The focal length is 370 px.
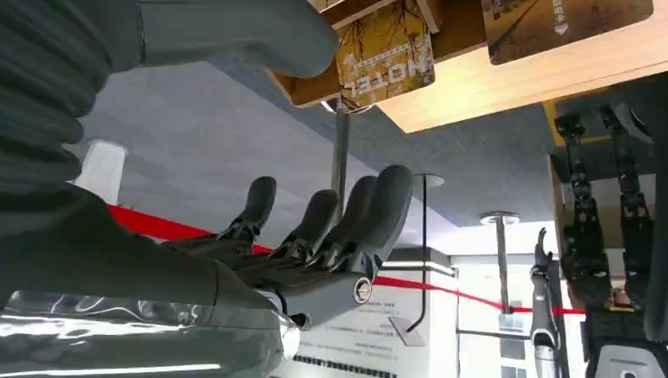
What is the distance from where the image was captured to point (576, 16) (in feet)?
0.453

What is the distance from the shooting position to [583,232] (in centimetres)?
174.4

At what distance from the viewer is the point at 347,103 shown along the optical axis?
202mm

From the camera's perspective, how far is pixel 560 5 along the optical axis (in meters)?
0.141
